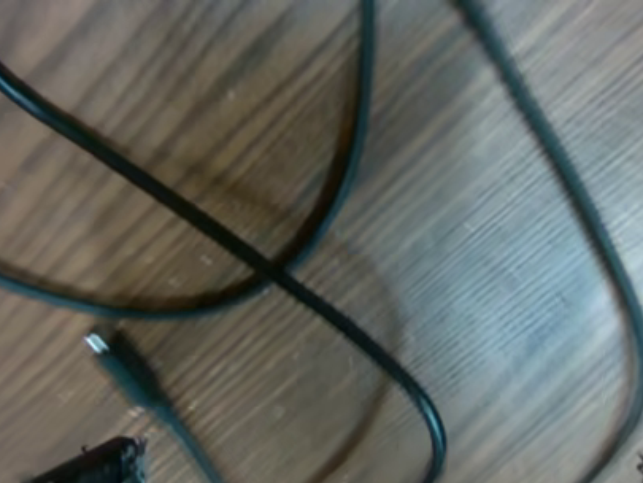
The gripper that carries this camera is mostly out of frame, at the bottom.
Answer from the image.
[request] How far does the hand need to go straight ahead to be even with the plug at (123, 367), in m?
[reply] Around 0.068 metres.
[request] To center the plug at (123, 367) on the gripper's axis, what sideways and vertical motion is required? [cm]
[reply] Left: 9.0 centimetres / down: 2.5 centimetres.
